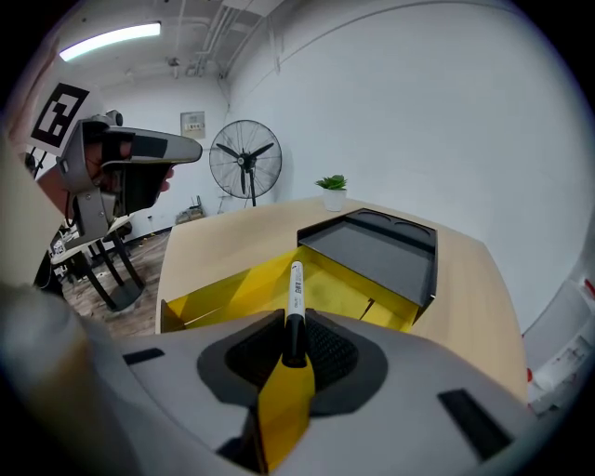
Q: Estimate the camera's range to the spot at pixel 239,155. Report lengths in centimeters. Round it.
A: 114
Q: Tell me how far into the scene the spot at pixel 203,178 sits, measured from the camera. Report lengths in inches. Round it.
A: 86
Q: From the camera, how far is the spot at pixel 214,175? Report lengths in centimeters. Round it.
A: 123
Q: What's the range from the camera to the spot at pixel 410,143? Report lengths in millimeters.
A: 497
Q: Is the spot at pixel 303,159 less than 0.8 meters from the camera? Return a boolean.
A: False
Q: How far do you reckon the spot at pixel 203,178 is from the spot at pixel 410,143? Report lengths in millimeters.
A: 2926
